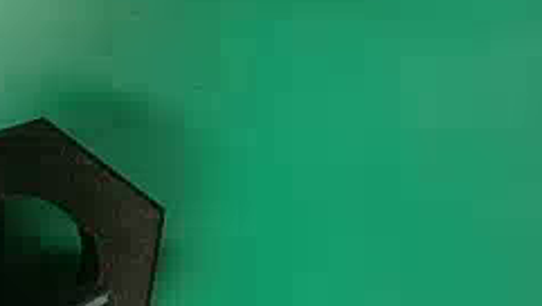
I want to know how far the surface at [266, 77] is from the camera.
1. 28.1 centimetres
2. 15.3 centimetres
1
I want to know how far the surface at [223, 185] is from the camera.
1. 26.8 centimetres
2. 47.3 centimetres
1
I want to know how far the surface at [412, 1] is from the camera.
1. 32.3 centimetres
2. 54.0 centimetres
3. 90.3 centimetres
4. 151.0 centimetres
1
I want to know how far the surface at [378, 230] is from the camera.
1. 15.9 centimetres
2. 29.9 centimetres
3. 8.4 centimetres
2
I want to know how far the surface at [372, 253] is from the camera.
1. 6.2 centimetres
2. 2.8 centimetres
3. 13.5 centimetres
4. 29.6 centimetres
4
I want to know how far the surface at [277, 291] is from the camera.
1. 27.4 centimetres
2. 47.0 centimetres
1
